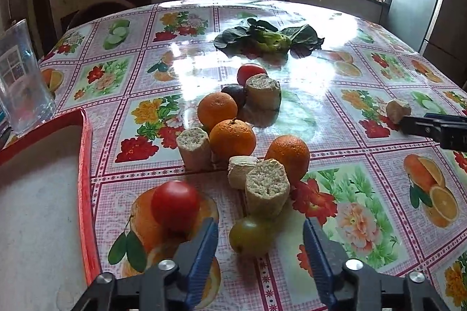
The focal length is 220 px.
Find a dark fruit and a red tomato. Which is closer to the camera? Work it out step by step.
Dark fruit: pixel (234, 93), depth ≈ 20.2 cm
Red tomato: pixel (175, 202), depth ≈ 12.1 cm
Depths: 12.1 < 20.2
Answer: red tomato
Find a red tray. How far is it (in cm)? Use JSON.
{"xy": [85, 160], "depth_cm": 13.5}
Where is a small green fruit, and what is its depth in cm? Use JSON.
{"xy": [250, 234], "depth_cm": 12.0}
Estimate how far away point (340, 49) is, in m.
0.339
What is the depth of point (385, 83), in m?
0.299
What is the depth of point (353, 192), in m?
0.168
